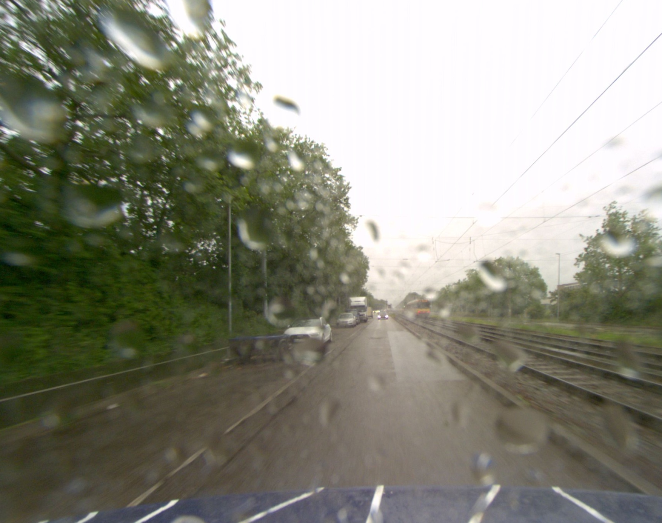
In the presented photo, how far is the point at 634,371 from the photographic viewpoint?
7531 mm

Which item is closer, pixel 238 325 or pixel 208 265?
pixel 238 325

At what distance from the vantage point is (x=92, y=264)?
40.2ft

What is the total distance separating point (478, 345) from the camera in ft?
48.7

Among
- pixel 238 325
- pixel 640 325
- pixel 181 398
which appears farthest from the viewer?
pixel 640 325

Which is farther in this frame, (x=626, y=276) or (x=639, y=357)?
(x=626, y=276)

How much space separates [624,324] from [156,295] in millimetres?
43552

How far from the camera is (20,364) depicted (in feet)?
27.4

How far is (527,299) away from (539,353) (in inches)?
2749

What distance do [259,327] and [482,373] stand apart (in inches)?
704

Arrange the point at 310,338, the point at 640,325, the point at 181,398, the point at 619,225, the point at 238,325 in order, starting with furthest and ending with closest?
the point at 619,225, the point at 640,325, the point at 238,325, the point at 310,338, the point at 181,398

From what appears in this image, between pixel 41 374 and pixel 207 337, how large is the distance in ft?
26.4

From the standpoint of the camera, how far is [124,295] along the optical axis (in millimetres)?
12304

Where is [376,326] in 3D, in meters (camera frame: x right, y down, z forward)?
(4.58, 6.44, 32.79)

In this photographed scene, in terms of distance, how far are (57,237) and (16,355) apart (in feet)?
11.6

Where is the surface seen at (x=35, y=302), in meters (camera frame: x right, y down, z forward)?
(-7.65, 1.19, 10.24)

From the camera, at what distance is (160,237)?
1901 cm

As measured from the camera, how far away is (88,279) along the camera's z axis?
11.9m

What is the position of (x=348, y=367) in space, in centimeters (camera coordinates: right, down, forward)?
(57, 320, 1002)

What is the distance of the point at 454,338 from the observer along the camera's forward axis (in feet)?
62.0

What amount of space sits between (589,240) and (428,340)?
35223 mm

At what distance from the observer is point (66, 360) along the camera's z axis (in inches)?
378
